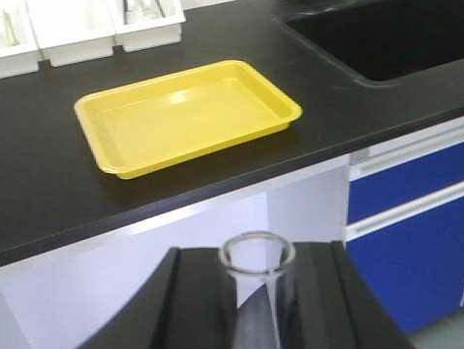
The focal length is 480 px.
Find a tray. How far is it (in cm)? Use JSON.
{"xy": [151, 125], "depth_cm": 84.3}
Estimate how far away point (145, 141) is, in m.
0.80
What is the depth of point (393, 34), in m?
1.39
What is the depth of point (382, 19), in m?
1.34
